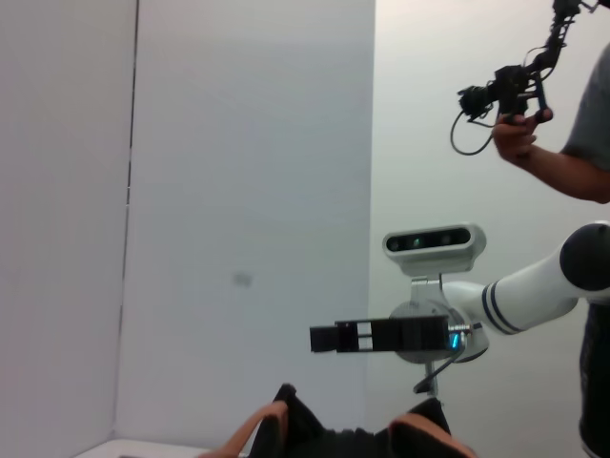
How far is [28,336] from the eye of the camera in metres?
0.77

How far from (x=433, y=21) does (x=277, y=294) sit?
2.09 meters

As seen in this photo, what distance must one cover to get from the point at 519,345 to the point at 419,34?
1.43 meters

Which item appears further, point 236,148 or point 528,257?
point 528,257

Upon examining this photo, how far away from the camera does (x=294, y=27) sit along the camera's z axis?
3.263 ft

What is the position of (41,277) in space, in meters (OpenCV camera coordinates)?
(-0.346, 0.061, 0.790)

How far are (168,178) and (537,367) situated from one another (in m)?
2.02

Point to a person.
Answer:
(572, 161)

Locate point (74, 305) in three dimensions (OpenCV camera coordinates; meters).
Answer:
(-0.327, 0.108, 0.855)

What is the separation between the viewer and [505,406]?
2465 millimetres

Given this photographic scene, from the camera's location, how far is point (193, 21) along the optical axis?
39.56 inches

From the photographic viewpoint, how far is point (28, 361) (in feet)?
2.51

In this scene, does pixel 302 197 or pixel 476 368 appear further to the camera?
pixel 476 368

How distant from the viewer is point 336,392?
93.0 centimetres

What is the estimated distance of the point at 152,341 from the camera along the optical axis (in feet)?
3.15

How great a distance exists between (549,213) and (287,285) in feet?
6.67

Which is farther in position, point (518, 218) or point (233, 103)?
point (518, 218)

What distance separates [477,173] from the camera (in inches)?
104.58
